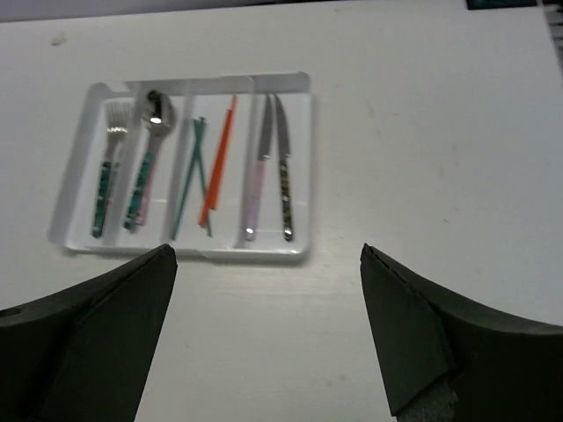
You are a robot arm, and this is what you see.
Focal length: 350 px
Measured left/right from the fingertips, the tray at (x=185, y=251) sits 11.9 centimeters left.
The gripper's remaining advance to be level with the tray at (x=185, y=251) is 16.3 centimeters.
